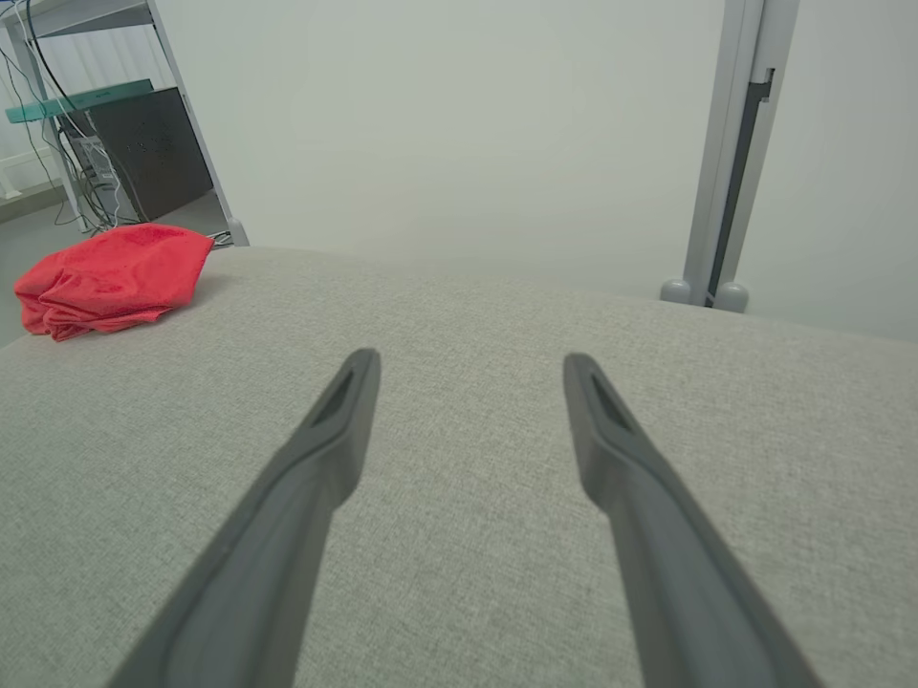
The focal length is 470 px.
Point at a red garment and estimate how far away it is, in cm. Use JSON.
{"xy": [102, 285], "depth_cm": 40.7}
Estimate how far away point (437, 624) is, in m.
0.184
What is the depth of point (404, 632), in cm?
18.4
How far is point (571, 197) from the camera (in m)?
0.662
